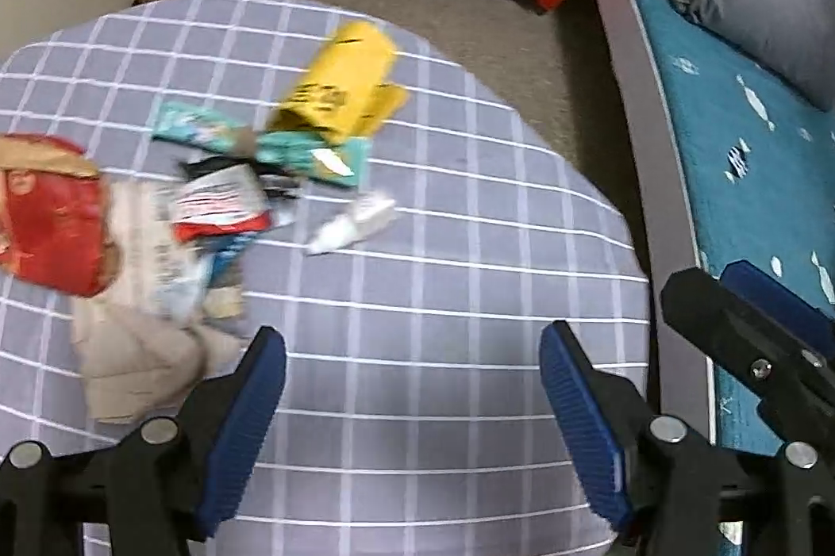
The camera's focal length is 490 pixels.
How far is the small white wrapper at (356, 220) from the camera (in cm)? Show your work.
True size: about 6.1 cm
Edge pixels: (305, 250), (393, 199)
Size in pixels = sqrt((393 - 305)^2 + (250 - 199)^2) = 102 px
Distance from the camera = focal length * true size / size in pixels = 490 * 6.1 / 102 = 29.3 cm
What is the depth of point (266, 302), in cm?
27.4
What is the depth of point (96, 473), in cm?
6.2
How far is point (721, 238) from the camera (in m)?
0.784
